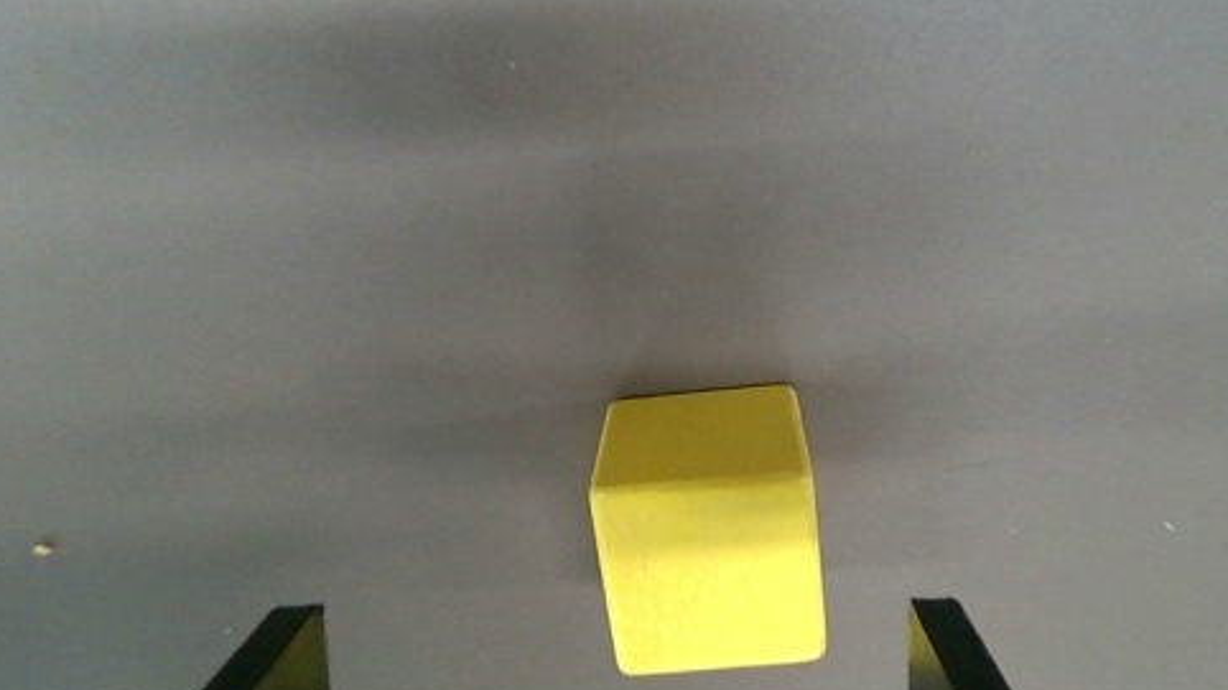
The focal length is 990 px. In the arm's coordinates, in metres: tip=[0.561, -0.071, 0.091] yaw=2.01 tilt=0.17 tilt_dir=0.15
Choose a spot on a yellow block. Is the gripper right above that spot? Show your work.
Yellow block: at (709, 528)
Spot straight below the gripper: (650, 423)
Offset right in the picture ≈ 0.014 m
Offset up in the picture ≈ -0.015 m
Picture right, in the arm's axes = (cos(yaw), sin(yaw)) = (cos(2.01), sin(2.01)) = (-0.425, 0.905)
Picture up, in the arm's axes = (-sin(yaw), cos(yaw)) = (-0.905, -0.425)
Move = offset right * picture right + offset up * picture up = 0.014 * (-0.425, 0.905) + (-0.015) * (-0.905, -0.425) = (0.008, 0.019) m
Goal = tip + move = (0.561, -0.071) + (0.008, 0.019) = (0.569, -0.052) m
Length of the move = sqrt(0.008^2 + 0.019^2) = 0.021 m
Lined up (within 0.02 m)? 0.021 >= 0.02, so no
